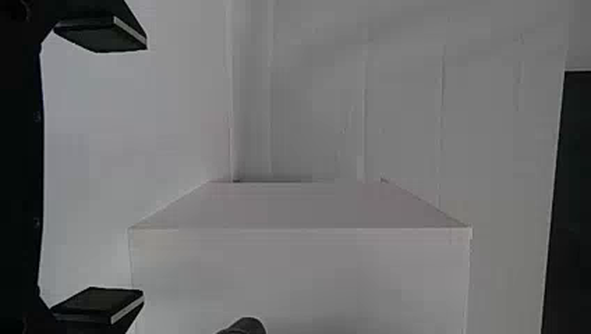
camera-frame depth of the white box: 13.9in
